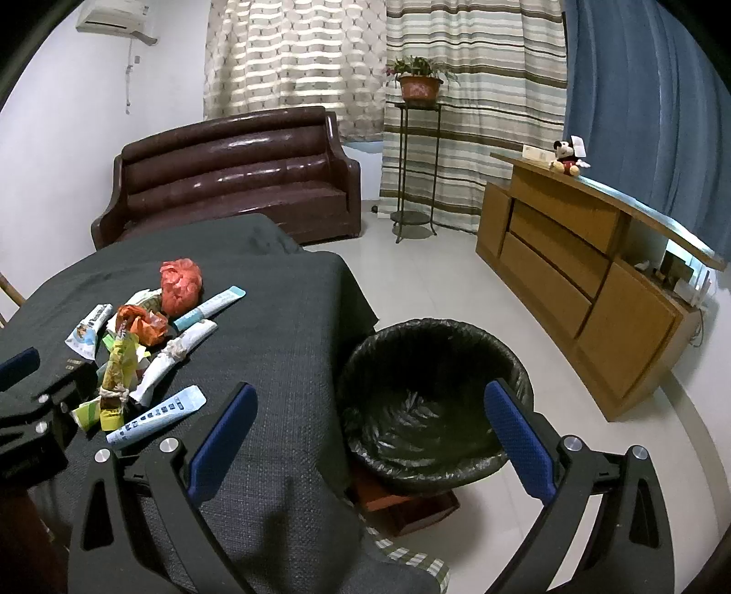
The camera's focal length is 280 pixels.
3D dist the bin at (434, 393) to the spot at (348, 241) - 155 cm.
